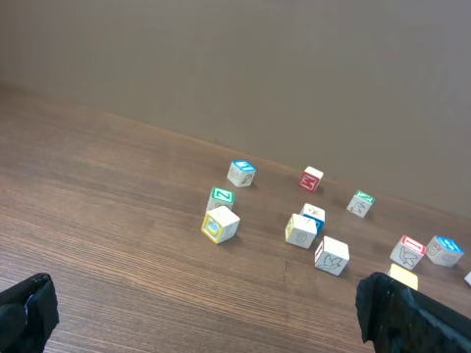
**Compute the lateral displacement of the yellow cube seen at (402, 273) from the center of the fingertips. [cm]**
right by 22.3 cm

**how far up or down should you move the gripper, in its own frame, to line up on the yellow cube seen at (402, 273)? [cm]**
down by 19.3 cm

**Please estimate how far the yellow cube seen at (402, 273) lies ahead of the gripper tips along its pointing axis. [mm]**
214 mm

